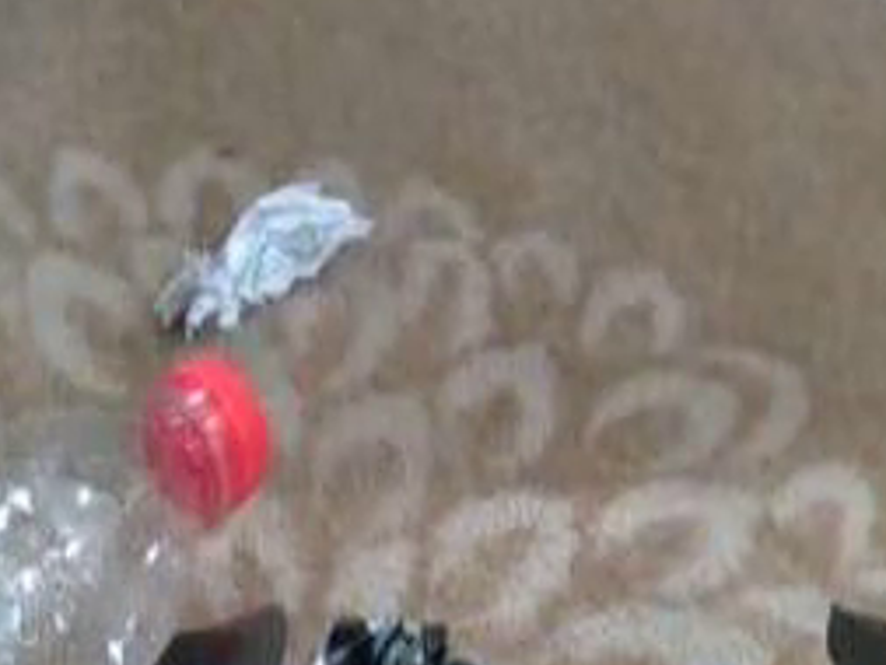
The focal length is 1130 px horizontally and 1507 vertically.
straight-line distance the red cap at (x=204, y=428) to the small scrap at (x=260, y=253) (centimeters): 10.8
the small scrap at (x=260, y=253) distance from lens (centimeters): 38.2
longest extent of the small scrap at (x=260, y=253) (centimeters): 6.9
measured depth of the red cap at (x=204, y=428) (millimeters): 279
